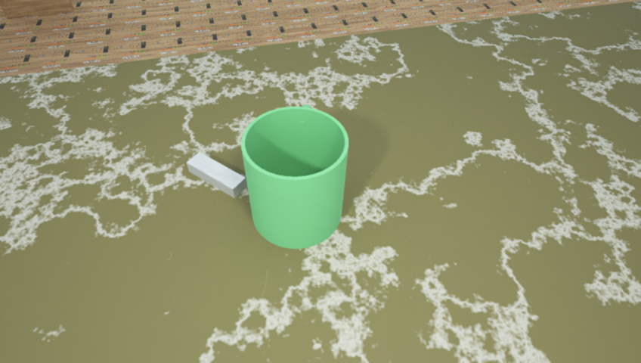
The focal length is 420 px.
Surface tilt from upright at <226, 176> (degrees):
90 degrees
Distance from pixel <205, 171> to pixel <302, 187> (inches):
5.9 inches
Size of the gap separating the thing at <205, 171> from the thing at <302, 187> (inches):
0.7 inches
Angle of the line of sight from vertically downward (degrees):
42 degrees
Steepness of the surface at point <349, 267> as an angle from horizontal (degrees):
0 degrees
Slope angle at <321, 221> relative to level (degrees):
90 degrees
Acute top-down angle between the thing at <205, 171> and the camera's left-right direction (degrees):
34 degrees
